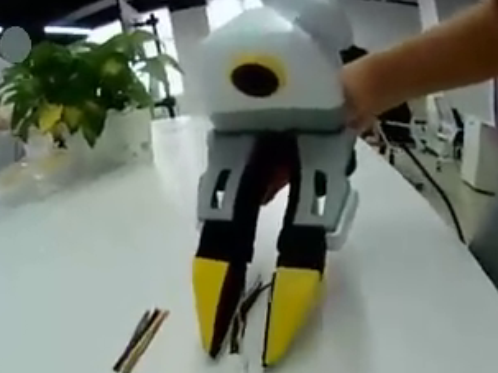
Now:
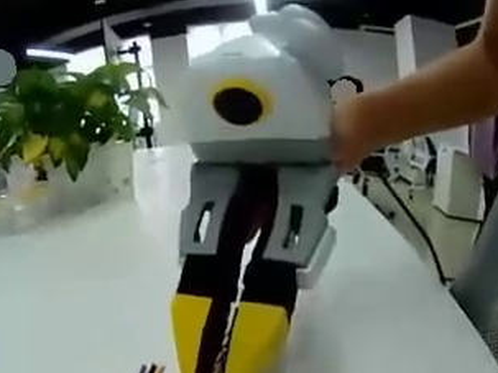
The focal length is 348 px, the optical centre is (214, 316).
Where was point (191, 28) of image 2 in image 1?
[210, 0]
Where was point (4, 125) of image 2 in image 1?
[19, 98]
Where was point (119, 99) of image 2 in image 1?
[134, 66]
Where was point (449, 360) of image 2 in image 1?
[470, 320]
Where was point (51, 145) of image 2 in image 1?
[67, 113]
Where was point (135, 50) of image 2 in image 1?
[153, 22]
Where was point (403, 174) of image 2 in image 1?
[430, 146]
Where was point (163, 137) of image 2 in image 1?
[185, 106]
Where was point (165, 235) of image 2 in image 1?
[185, 199]
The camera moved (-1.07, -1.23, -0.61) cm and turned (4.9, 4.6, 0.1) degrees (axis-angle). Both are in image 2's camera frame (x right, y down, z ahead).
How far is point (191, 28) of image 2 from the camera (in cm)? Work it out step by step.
In image 1: (210, 0)
Lens distortion: too large to triangulate
Depth by eye ~ 414.5 cm
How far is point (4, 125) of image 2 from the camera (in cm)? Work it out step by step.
In image 1: (19, 98)
Lens distortion: too large to triangulate
Depth by eye ~ 52.2 cm
